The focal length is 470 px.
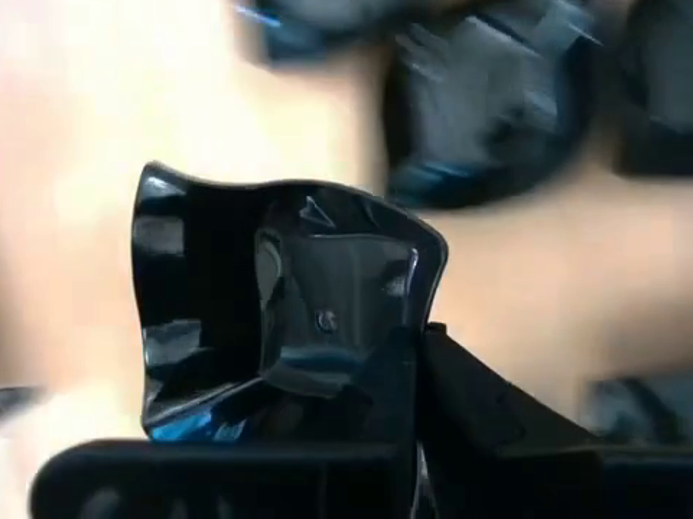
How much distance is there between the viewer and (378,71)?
187mm

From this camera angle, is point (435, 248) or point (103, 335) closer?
point (435, 248)

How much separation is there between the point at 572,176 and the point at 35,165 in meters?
0.28

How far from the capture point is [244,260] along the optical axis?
0.13 metres

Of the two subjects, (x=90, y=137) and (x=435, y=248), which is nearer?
(x=435, y=248)

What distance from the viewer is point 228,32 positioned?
0.22 m

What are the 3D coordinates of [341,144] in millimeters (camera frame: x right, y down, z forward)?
(-2, -52, 215)

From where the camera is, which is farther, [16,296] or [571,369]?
[16,296]

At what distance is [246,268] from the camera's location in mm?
134

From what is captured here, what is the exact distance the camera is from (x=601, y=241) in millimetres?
177

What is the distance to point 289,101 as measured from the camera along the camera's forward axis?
0.22 metres

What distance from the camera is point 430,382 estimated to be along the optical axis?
0.08 meters

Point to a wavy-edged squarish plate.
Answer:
[277,312]

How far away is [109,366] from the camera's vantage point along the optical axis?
29.0 cm

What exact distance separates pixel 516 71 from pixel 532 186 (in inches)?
1.63

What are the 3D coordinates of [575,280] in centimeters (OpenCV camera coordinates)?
(9.2, 0.8, 18.6)

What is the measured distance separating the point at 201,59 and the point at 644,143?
0.20 meters

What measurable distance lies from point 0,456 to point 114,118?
272 mm
